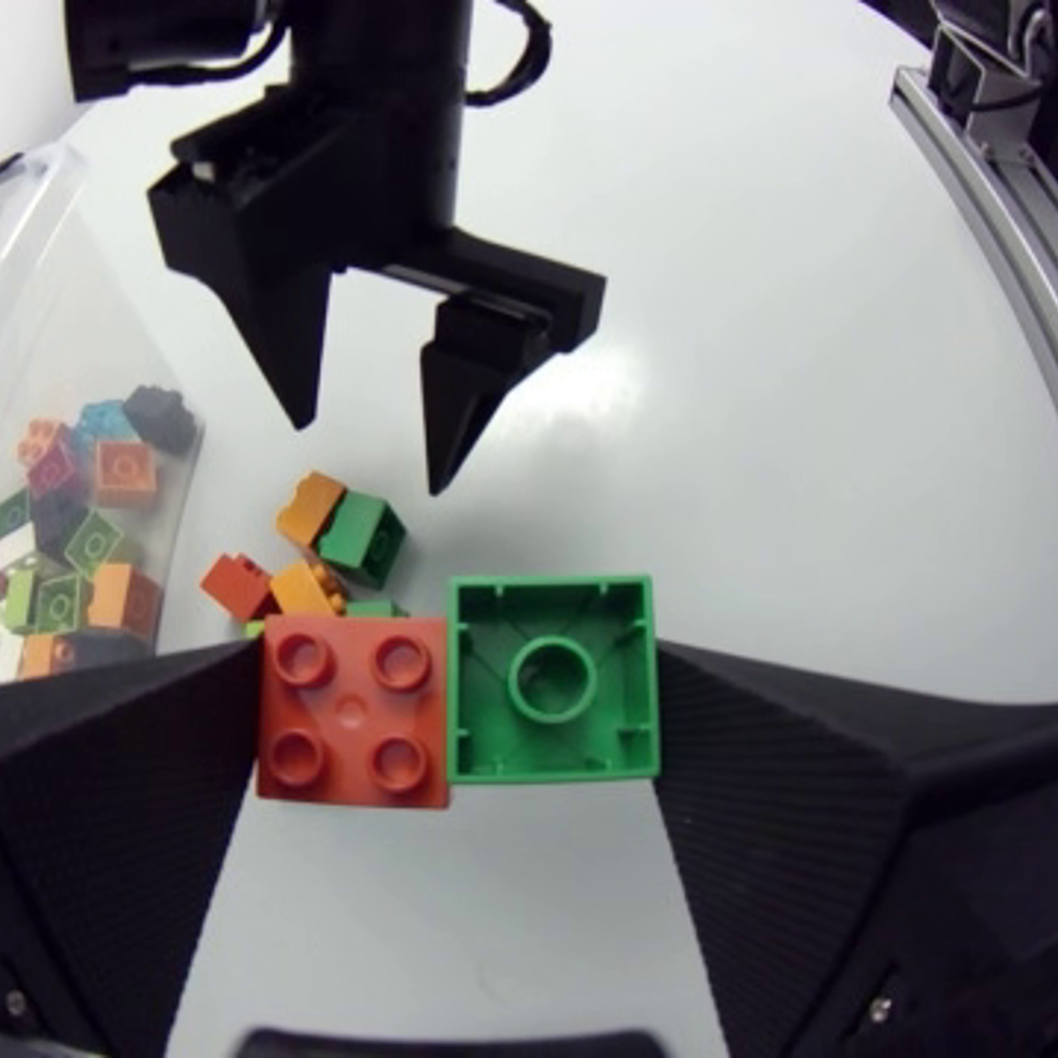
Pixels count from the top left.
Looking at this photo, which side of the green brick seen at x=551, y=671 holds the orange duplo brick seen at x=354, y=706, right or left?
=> Left
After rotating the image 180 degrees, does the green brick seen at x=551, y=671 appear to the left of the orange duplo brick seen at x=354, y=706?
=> Yes
